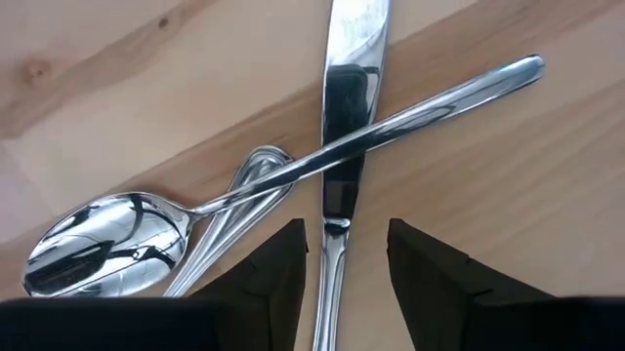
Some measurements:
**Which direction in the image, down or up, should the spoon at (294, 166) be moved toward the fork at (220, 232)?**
Down

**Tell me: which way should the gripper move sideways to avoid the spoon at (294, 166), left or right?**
Right

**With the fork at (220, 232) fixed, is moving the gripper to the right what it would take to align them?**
No

